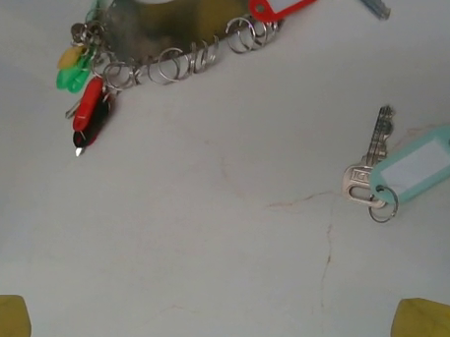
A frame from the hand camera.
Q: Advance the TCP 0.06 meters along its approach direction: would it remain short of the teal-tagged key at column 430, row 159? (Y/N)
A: Y.
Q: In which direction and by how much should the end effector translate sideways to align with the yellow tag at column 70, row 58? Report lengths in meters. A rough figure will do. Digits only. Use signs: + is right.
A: -0.13
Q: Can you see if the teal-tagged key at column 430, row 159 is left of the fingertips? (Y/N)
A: N.
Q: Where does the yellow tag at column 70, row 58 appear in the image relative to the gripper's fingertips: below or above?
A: Above.
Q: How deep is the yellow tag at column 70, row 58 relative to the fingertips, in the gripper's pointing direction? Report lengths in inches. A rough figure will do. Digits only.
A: 11
